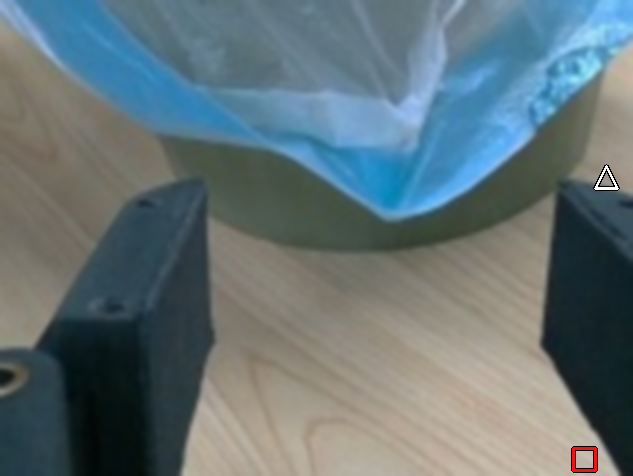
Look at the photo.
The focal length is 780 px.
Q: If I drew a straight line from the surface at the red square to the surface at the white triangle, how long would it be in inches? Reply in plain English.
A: The vector from the surface at the red square to the surface at the white triangle has a length of 4.3 inches.
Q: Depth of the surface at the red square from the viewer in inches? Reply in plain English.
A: The camera is separated from the surface at the red square by 7.2 inches.
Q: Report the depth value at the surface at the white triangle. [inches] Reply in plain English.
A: From where the picture was taken, the surface at the white triangle is about 10.1 inches away.
